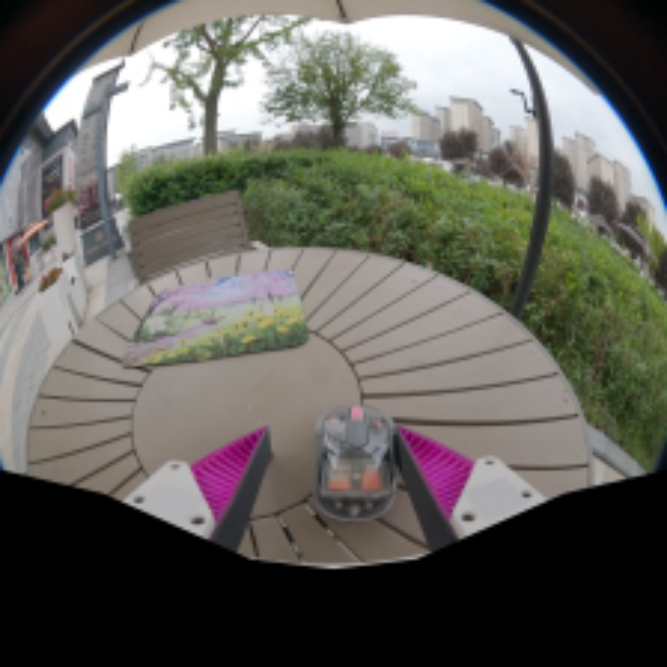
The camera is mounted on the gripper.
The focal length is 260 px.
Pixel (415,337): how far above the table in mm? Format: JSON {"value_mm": 0}
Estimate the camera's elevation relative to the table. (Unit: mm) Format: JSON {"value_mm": 205}
